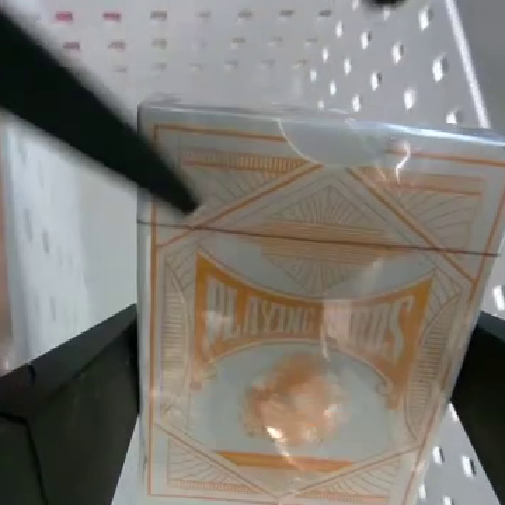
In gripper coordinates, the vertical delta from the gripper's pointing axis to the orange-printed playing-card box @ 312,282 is 0.7 in up.
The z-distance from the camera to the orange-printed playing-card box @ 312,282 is 3.7 in.
